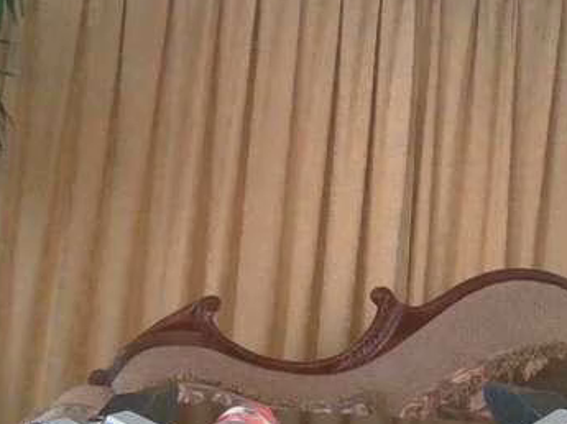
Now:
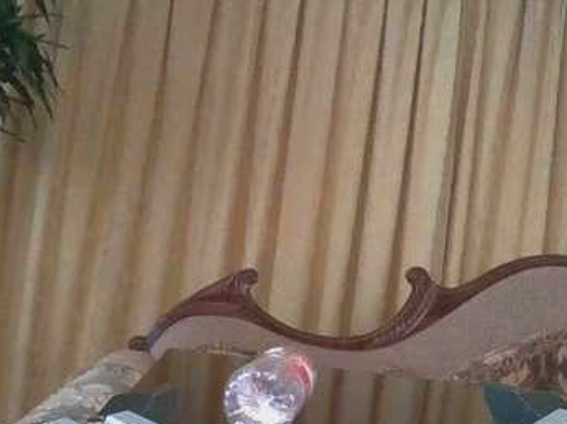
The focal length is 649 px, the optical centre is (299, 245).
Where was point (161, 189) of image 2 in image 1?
[118, 216]
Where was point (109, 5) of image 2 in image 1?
[58, 30]
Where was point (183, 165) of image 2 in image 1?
[140, 190]
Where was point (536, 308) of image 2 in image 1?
[501, 323]
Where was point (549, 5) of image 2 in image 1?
[501, 21]
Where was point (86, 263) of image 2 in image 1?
[42, 295]
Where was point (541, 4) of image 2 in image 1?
[493, 20]
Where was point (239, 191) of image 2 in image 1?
[198, 215]
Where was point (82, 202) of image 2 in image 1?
[36, 232]
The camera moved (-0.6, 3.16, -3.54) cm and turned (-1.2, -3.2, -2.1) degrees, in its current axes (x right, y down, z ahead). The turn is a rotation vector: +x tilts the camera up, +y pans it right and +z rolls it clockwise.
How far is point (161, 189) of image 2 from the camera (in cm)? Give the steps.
Same point in image 1: (118, 216)
Lens distortion: small
Without the rotation = (118, 216) rotated by (1.2, 3.2, 2.1) degrees = (158, 197)
Shift in y = 197 - 189 = 8 px, too small to triangulate
Depth: about 258.8 cm
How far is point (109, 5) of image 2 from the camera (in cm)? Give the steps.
Same point in image 1: (58, 30)
Lens distortion: small
Without the rotation = (58, 30) rotated by (1.2, 3.2, 2.1) degrees = (105, 11)
Shift in y = 11 - 5 = 6 px, too small to triangulate
Depth: about 256.8 cm
